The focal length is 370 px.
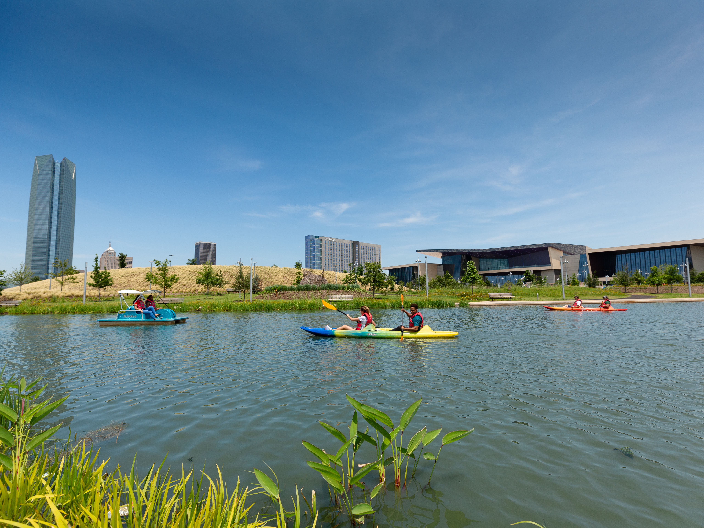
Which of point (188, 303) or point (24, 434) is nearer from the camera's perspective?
point (24, 434)

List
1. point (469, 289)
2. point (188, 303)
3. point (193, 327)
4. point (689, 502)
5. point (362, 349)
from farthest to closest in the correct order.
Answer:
point (469, 289)
point (188, 303)
point (193, 327)
point (362, 349)
point (689, 502)

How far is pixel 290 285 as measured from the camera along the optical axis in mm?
57439

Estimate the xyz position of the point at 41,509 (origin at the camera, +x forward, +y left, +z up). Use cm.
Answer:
(332, 268, -213)

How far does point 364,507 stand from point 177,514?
1489 millimetres

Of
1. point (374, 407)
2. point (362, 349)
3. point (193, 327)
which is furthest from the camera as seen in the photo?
point (193, 327)

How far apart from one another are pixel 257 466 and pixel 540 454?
3.92 meters

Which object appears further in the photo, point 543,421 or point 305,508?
point 543,421

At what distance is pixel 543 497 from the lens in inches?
163

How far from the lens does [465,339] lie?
53.0 ft

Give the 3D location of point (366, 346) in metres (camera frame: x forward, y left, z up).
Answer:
(14.98, -0.62, -3.38)

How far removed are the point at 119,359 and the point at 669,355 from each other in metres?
17.8

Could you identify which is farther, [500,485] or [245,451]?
[245,451]

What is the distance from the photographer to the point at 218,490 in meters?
3.46

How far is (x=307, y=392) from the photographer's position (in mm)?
8442

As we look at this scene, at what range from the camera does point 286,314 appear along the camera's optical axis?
30.7 m

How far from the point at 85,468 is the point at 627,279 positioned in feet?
241

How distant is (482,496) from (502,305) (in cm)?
3715

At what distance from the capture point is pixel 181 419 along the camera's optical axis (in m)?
6.84

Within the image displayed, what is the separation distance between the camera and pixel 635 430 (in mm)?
5811

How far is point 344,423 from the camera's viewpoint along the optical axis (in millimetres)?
6388

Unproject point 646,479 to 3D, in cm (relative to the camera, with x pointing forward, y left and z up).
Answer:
(442, -364, -267)

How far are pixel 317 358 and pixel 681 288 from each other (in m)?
69.5
